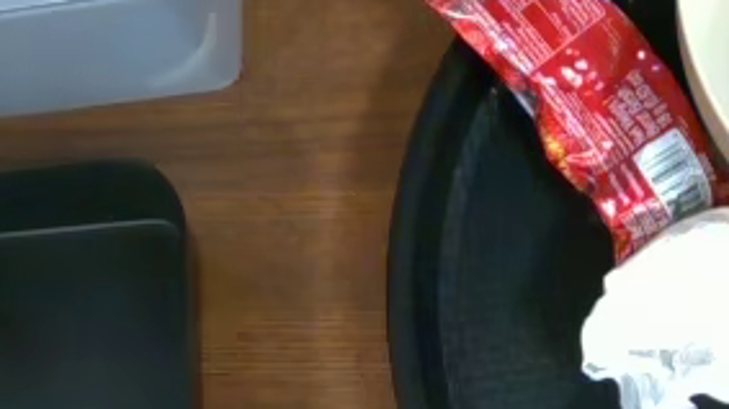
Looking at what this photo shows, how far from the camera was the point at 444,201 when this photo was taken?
285 millimetres

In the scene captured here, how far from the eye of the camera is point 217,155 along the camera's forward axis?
31.1 centimetres

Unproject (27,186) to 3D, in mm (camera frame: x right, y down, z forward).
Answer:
(-122, -7, 309)

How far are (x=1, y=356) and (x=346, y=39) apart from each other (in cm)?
16.7

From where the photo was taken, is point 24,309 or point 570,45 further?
point 24,309

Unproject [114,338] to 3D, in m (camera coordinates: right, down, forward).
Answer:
(-0.085, 0.046, 0.291)

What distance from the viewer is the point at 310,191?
0.303 m

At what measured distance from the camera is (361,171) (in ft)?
0.994

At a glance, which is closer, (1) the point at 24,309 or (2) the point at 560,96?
(2) the point at 560,96

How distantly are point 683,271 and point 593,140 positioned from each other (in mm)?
52

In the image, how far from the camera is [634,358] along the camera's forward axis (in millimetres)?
250

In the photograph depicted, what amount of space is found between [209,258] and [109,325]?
0.041 m

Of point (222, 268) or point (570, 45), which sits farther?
point (222, 268)

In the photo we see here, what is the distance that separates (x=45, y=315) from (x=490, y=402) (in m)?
0.157

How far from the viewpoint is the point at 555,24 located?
0.895 feet

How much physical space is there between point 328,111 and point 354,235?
0.049 metres

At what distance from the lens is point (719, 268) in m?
0.242

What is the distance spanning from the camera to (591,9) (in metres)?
0.273

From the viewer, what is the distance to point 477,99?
0.291 m

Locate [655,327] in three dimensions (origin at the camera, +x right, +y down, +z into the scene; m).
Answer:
(0.087, 0.037, 0.246)

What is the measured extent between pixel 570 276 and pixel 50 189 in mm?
188
